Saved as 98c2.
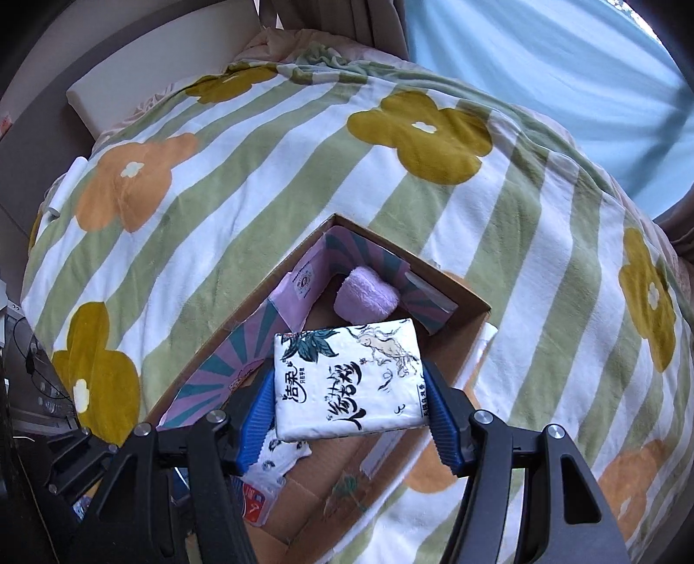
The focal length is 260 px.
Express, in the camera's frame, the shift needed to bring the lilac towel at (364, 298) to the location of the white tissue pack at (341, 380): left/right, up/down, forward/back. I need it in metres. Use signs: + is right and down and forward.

[-0.018, +0.031, -0.127]

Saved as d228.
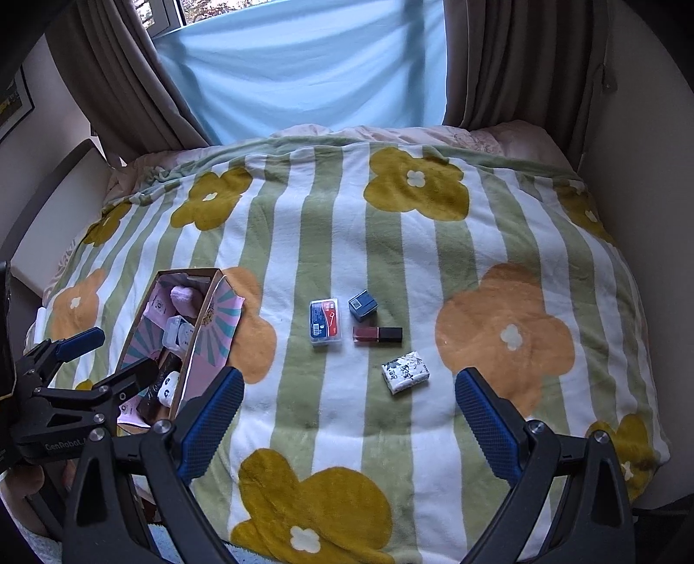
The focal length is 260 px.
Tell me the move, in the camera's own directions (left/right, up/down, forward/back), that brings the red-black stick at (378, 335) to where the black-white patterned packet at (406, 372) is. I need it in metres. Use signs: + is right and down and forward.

[+0.038, +0.049, -0.047]

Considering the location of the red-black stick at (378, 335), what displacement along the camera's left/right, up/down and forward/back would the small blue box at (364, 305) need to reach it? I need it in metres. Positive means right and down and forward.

[+0.022, +0.048, -0.012]

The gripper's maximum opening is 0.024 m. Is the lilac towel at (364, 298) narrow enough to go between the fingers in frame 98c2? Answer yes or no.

no

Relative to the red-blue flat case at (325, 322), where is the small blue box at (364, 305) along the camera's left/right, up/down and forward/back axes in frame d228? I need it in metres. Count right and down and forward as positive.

[+0.063, -0.028, +0.003]

